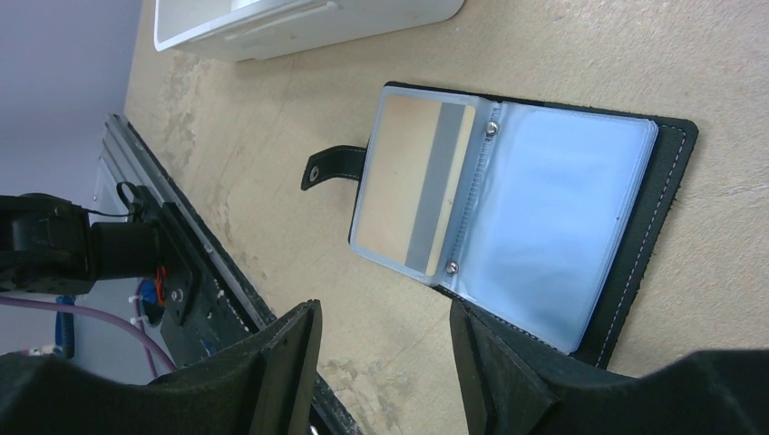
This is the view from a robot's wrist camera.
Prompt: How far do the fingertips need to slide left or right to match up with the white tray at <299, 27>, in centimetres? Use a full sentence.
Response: The lateral move that lines the hand up with the white tray at <299, 27> is 5.1 cm to the left.

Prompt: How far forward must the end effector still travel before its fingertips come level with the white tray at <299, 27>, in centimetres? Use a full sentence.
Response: In the pointing direction, the distance still to close between the jaws and the white tray at <299, 27> is 15.6 cm.

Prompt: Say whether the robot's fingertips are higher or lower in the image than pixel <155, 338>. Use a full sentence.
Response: In the image, the robot's fingertips appear higher than pixel <155, 338>.

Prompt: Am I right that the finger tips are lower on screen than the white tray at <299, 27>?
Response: Yes.

